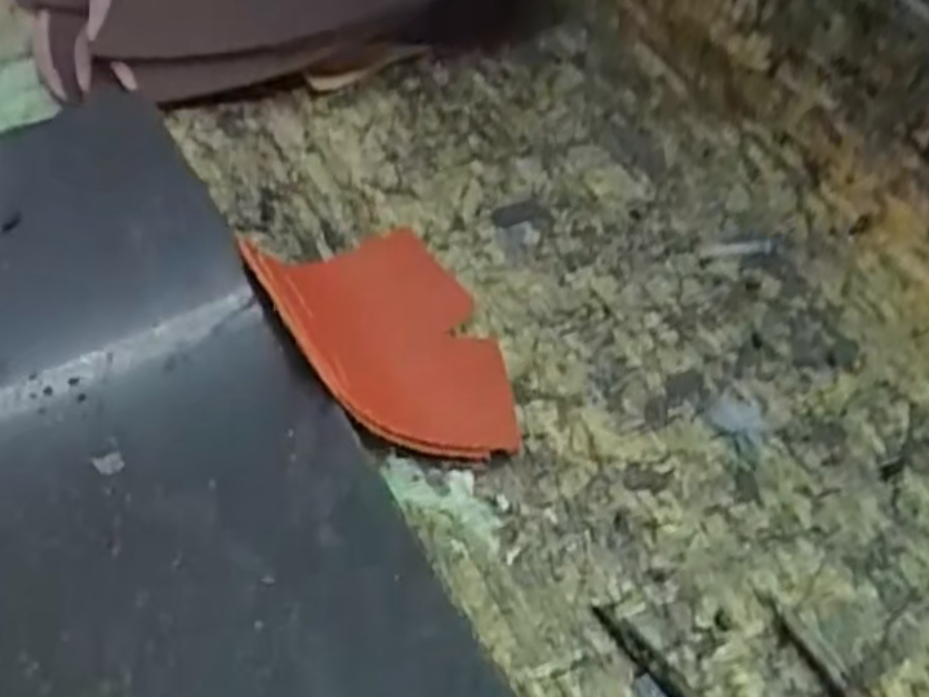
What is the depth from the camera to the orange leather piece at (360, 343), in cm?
31.5
